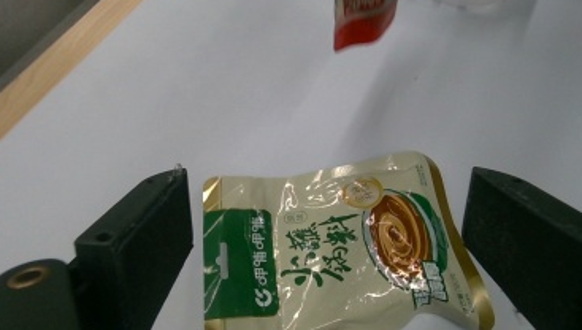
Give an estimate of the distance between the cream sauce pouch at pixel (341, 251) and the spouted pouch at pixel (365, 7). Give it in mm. Around 150 millimeters.
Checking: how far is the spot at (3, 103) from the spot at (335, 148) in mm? ~377 millimeters
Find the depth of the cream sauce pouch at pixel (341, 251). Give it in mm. 230 millimeters or so.
